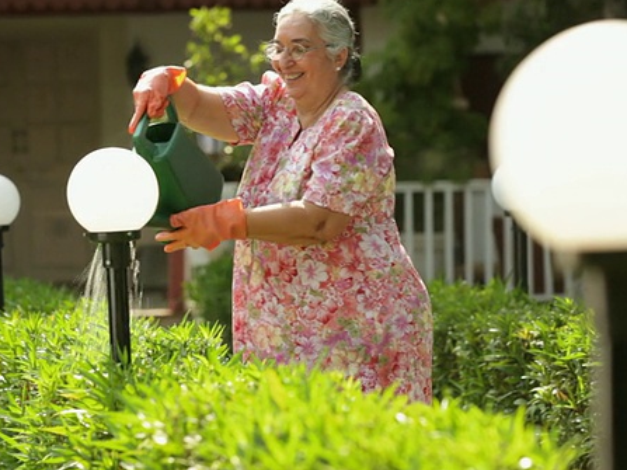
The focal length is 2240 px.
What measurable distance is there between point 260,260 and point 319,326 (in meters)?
0.22

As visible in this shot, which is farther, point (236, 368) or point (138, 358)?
point (138, 358)

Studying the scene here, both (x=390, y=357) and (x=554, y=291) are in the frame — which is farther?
(x=554, y=291)

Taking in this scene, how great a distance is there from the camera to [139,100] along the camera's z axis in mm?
5477

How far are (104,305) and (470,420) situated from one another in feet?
11.3

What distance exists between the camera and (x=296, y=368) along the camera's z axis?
4129mm

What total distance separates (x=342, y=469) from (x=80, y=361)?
2514mm

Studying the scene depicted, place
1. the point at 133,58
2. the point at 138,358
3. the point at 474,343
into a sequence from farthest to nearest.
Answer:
the point at 133,58
the point at 474,343
the point at 138,358

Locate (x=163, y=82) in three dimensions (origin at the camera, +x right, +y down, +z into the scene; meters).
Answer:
(-0.37, -0.38, 5.58)

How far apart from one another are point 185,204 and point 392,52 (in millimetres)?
10061

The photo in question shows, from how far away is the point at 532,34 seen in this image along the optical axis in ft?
53.6

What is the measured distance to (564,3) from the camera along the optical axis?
16.5 metres

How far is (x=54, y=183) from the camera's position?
20.2 m

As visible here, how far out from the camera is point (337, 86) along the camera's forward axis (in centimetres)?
556

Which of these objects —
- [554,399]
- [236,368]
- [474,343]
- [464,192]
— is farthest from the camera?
[464,192]

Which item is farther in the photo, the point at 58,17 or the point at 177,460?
the point at 58,17

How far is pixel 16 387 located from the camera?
6.50 meters

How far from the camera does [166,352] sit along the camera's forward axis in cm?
566

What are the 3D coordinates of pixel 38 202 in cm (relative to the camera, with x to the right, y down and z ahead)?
(-247, -29, 2009)

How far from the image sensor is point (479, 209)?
17505 mm

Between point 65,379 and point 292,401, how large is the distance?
2.12 m

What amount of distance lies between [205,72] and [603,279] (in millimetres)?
13044

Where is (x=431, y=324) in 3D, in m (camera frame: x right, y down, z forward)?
(0.30, 0.23, 5.66)
